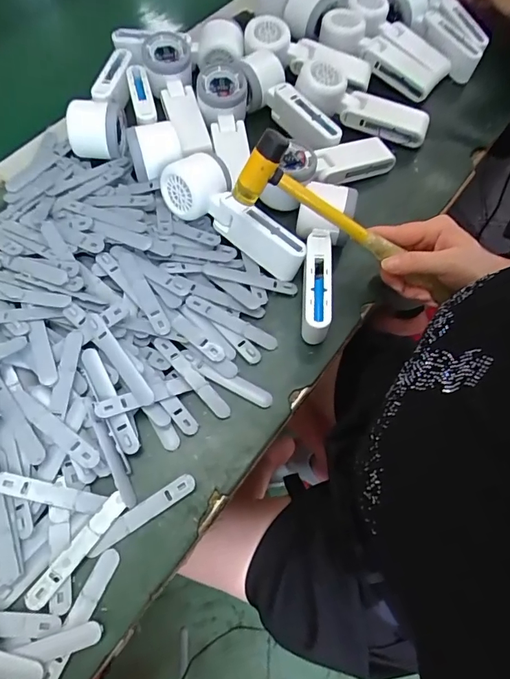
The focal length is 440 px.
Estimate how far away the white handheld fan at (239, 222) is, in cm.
44.3
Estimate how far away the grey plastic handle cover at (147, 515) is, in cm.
34.9
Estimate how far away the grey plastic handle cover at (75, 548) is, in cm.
33.4
